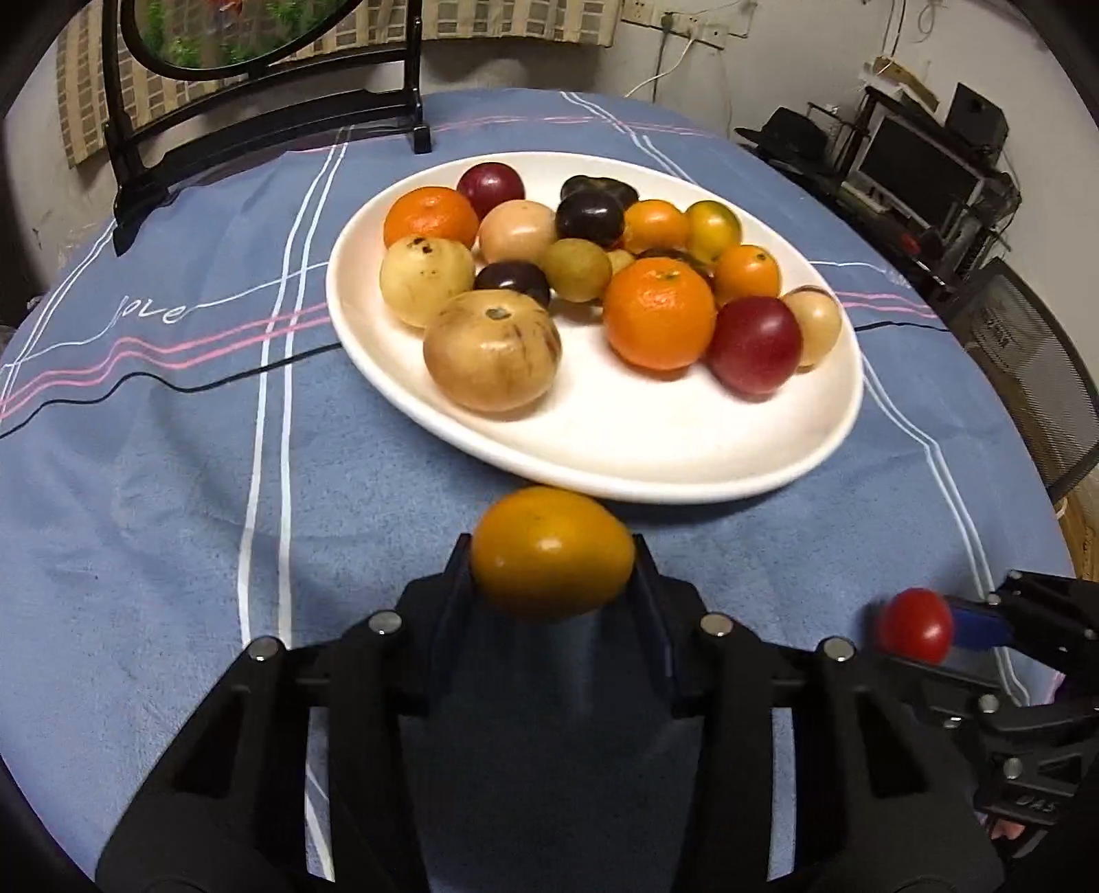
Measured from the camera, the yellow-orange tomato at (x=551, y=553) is 4 in away.
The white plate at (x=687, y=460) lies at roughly 6 in from the camera.
